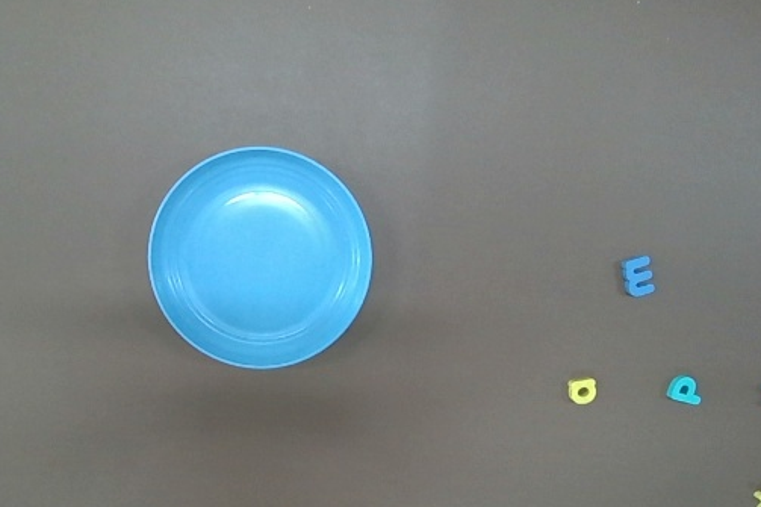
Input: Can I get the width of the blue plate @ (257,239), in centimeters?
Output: Close to 19.6 cm.
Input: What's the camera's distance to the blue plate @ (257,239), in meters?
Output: Depth: 0.531 m.
